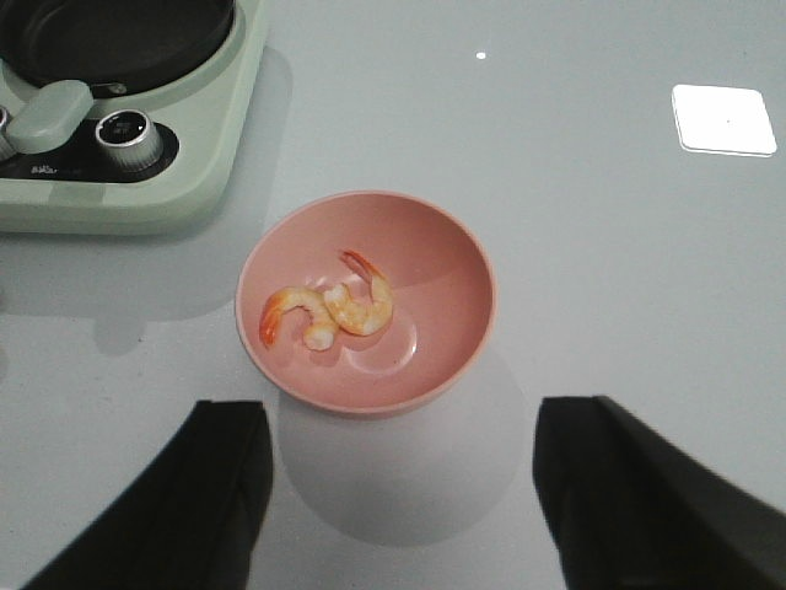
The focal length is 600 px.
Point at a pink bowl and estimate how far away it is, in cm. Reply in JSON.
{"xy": [386, 374], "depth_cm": 34.2}
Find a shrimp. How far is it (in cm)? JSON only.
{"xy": [359, 318], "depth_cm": 35.2}
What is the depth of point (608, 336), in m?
0.36
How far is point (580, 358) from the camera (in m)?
0.35
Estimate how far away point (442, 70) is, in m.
0.50
